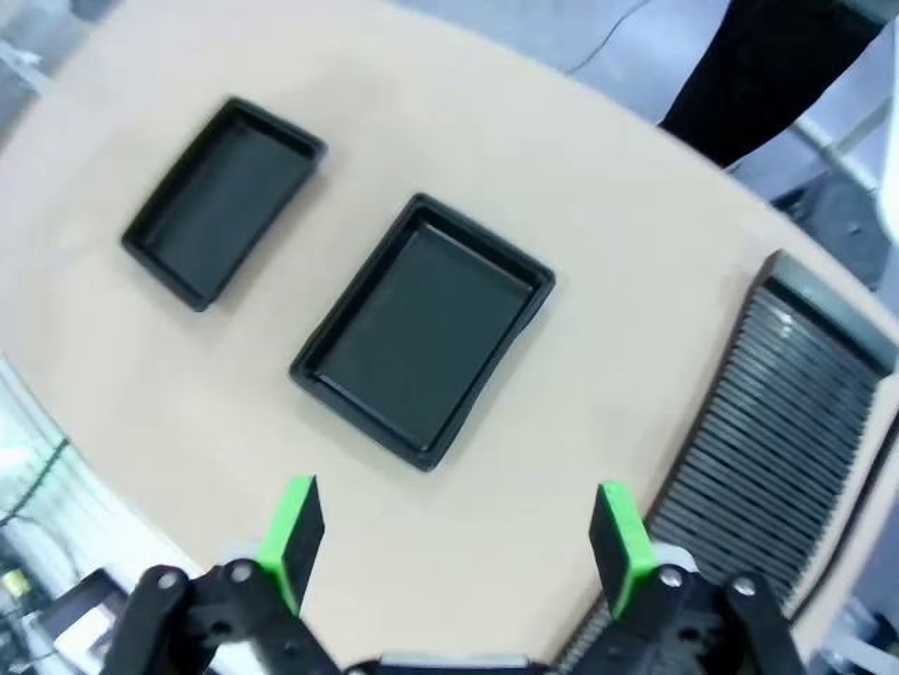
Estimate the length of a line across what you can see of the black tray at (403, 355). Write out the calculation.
Actual span ≈ 18.6 cm
Edge pixels: (357, 425), (484, 229)
Span in the image = √((484 − 357)² + (425 − 229)²) = 234 px
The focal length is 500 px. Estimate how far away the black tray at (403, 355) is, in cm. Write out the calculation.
Distance = focal length × actual span / span in the image = 500 × 18.6 / 234 = 39.7 cm
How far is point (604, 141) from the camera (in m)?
0.443
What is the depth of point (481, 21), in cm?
146.2
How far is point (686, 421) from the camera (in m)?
0.399
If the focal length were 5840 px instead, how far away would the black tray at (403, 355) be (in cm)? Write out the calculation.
Distance = focal length × actual span / span in the image = 5840 × 18.6 / 234 = 464.2 cm
